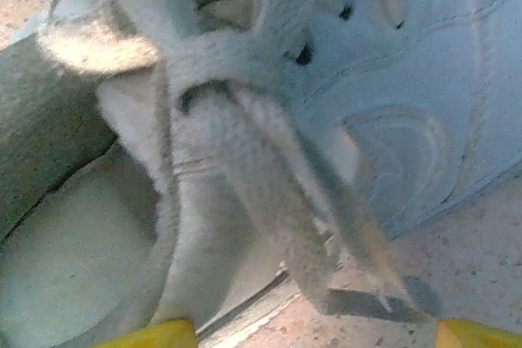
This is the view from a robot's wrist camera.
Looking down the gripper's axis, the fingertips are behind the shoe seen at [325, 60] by 20 millimeters.
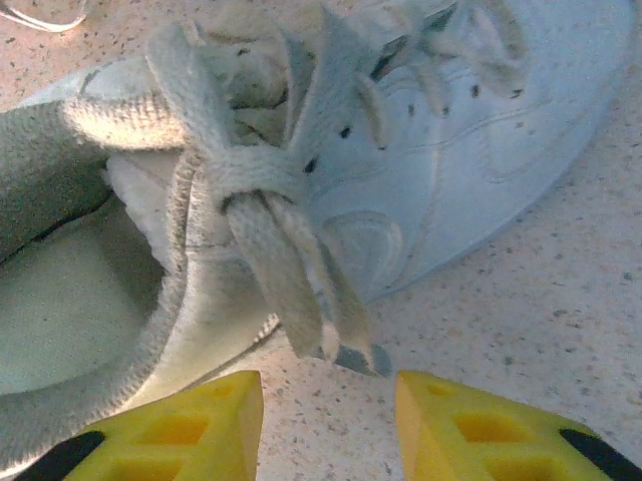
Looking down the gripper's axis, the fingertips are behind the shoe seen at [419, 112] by 47 millimeters.
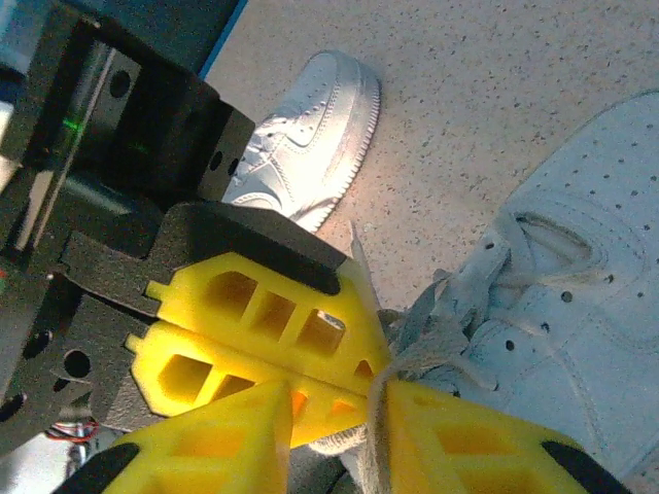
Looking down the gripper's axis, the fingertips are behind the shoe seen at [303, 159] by 223 millimeters.
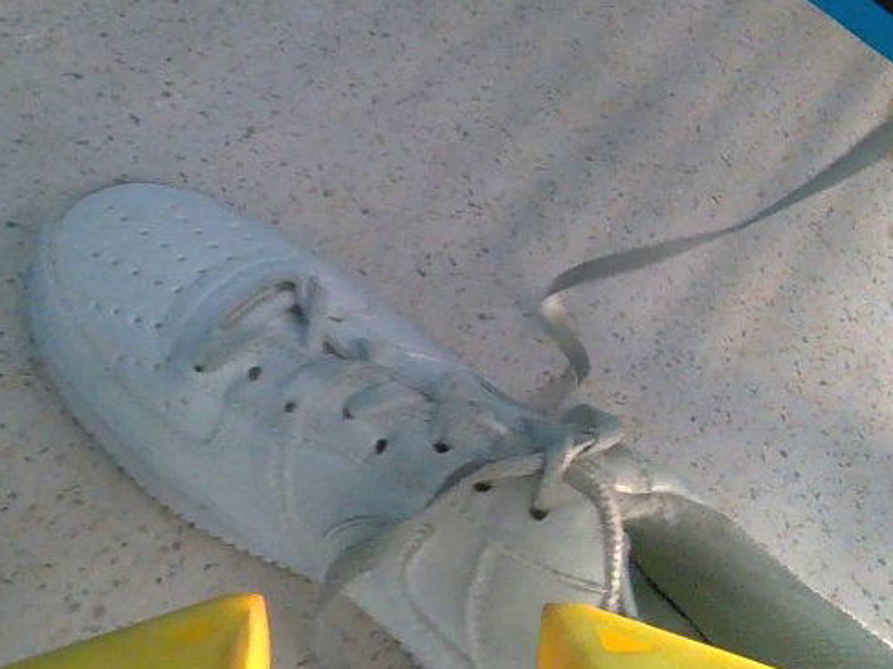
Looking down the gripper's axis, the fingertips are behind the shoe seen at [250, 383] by 93 millimeters.
